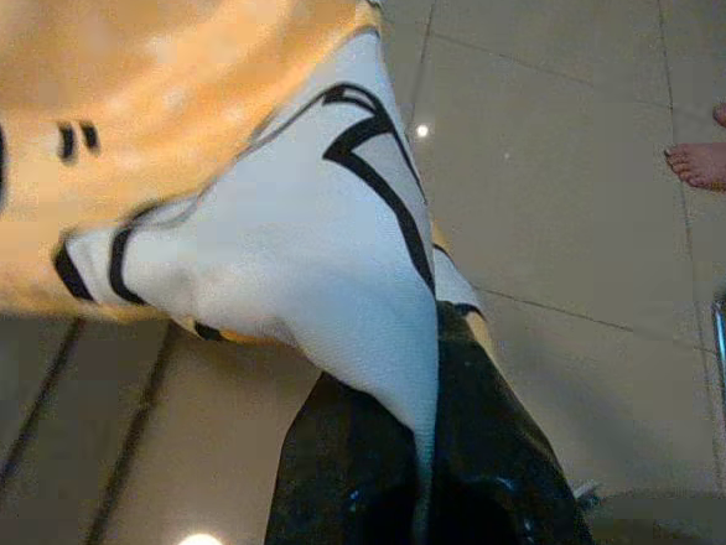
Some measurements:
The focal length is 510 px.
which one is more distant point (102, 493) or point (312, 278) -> Point (102, 493).
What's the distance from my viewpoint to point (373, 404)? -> 61 millimetres.
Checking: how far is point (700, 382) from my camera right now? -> 843 millimetres.
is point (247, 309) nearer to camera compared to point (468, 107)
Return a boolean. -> True
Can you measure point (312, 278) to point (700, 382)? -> 983 millimetres.
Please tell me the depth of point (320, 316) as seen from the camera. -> 62 millimetres.
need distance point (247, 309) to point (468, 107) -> 951 millimetres.
